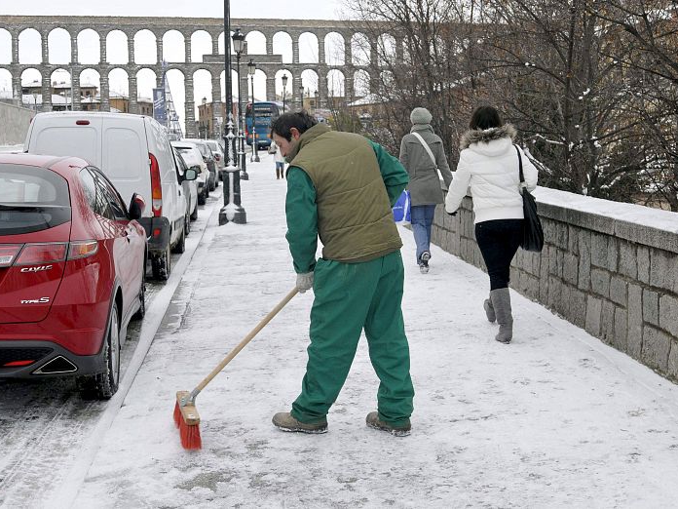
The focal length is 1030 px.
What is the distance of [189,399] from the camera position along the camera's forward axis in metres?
5.31

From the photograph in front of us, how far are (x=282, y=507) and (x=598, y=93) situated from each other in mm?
8293

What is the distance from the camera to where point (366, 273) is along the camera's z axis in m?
4.96

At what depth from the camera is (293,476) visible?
179 inches

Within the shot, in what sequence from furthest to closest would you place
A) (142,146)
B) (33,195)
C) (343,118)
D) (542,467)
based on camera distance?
1. (343,118)
2. (142,146)
3. (33,195)
4. (542,467)

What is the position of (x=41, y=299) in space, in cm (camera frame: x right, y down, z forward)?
(-155, 24, 537)

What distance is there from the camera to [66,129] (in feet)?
36.0

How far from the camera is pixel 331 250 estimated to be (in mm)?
4973

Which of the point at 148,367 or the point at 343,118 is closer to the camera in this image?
the point at 148,367

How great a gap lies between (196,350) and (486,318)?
2.40 metres

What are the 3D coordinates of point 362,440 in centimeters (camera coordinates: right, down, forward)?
(12, 92, 510)

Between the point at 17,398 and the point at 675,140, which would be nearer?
the point at 17,398

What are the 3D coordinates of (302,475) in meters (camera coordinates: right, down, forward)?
(-0.16, 0.98, 4.57)

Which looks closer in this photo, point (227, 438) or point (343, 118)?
point (227, 438)

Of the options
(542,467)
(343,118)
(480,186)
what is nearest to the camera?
(542,467)

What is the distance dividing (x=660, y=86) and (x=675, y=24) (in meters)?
1.00

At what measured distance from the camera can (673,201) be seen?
9.25 m

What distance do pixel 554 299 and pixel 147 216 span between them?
4.65 meters

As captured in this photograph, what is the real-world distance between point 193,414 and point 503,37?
9.14 m

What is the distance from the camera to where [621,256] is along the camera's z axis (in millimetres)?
6744

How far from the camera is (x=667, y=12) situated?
983cm

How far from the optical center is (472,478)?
14.7 feet

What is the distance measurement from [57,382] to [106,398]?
0.73m
